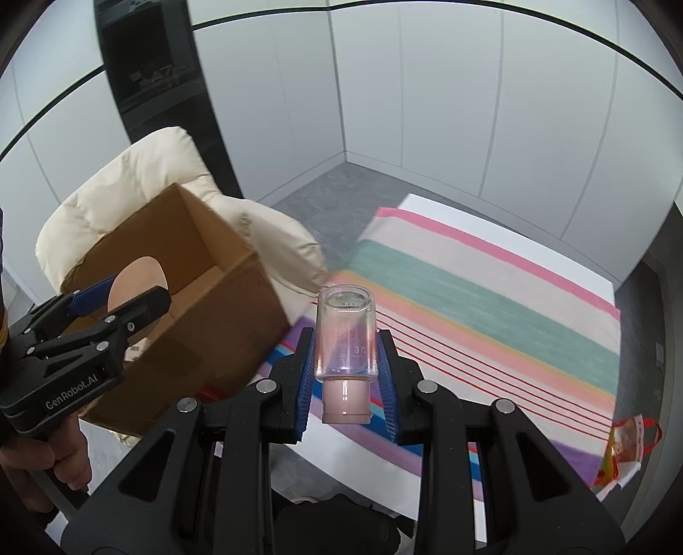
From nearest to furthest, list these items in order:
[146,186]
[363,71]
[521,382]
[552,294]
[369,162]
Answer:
[521,382] < [552,294] < [146,186] < [363,71] < [369,162]

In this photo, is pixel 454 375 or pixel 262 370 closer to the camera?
pixel 454 375

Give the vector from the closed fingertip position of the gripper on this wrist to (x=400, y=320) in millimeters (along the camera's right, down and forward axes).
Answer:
(84, 39, 245)

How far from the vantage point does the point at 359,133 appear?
4.657 feet

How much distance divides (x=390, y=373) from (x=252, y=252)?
207 mm

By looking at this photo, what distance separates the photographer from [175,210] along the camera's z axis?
1.313 ft

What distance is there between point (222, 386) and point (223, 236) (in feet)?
0.698

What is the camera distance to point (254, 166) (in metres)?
1.177

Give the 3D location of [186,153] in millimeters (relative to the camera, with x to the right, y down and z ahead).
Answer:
(-376, -278, 509)

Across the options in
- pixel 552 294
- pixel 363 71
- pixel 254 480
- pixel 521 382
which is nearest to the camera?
pixel 254 480

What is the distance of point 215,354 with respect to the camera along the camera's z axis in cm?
27.7

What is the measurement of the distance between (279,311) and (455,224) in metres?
0.379

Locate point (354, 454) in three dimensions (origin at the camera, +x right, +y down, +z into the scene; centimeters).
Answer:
(1.5, 22.3, 25.9)

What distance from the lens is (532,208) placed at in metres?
0.951

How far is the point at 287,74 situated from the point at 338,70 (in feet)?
1.133

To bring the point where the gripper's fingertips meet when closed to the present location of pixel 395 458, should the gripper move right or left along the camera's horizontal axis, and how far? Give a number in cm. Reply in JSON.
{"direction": "right", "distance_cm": 6.2}

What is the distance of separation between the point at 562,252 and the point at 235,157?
1625 millimetres

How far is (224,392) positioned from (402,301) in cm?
30.4

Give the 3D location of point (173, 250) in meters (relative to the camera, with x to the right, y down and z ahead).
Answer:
(-0.328, -0.035, 0.434)

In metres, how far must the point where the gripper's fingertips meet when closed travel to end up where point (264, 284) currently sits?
0.191

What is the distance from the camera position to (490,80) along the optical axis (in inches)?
28.31

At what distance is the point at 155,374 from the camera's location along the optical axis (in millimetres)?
206

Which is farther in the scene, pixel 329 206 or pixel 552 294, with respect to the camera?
pixel 329 206

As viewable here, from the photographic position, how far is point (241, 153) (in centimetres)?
108.2

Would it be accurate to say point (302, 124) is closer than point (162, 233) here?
No

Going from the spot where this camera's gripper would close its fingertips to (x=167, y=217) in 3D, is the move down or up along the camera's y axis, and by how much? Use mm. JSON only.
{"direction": "up", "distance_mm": 128}

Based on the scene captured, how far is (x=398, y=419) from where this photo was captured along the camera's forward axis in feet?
0.214
